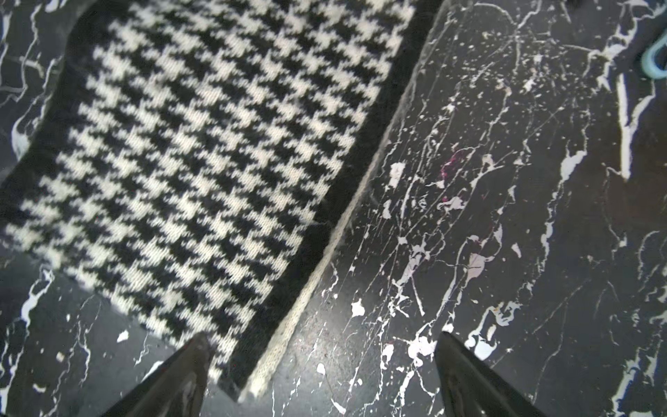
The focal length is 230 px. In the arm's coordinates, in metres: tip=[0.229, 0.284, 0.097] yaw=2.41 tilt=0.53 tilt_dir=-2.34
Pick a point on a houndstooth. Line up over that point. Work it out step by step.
Houndstooth: pixel (217, 152)
Spot straight below the gripper: (322, 289)
Error right in the image ≈ -0.077 m
Error up in the image ≈ 0.095 m
Image right, in the arm's axes = (cos(yaw), sin(yaw)) = (cos(2.41), sin(2.41)) = (-0.744, 0.668)
Image up, in the arm's axes = (-sin(yaw), cos(yaw)) = (-0.668, -0.744)
Move = error right × image right + error up × image up = -0.077 × (-0.744, 0.668) + 0.095 × (-0.668, -0.744) = (-0.006, -0.122) m
New position = tip + move = (0.229, 0.284) + (-0.006, -0.122) = (0.223, 0.162) m
Length of the move = √((-0.006)² + (-0.122)²) = 0.122 m
Lined up before the move (within 0.02 m)? 0.122 ≥ 0.02, so no
